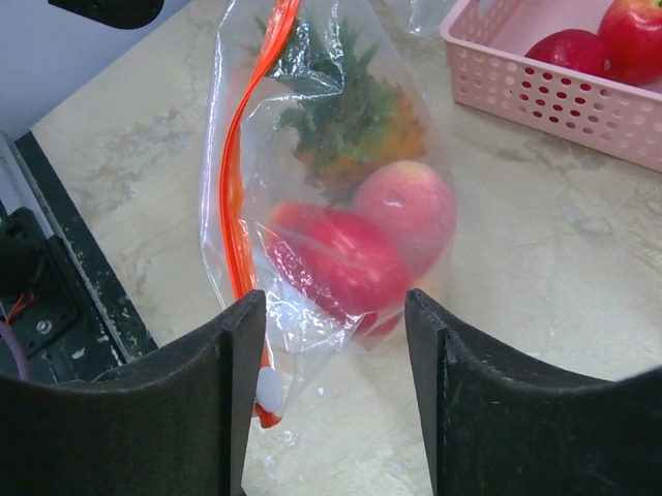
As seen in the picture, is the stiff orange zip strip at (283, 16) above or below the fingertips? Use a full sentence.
In the picture, the stiff orange zip strip at (283, 16) is above the fingertips.
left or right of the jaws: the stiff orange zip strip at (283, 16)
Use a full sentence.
The side of the gripper that the stiff orange zip strip at (283, 16) is on is the left.
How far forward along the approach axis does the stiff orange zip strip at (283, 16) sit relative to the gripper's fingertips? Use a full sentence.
Along where the gripper points, the separation between its tips and the stiff orange zip strip at (283, 16) is 0.127 m.
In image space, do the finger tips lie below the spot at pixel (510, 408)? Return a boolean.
False.
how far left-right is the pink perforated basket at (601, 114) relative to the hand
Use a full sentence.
For the fingers to line up with the pink perforated basket at (601, 114), the hand should shift 0.214 m to the right.
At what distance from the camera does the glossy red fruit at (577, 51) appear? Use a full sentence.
By my estimate, the glossy red fruit at (577, 51) is 0.326 m from the camera.
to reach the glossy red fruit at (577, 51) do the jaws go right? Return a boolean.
True
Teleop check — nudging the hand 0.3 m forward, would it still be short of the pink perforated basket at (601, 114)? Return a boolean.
False
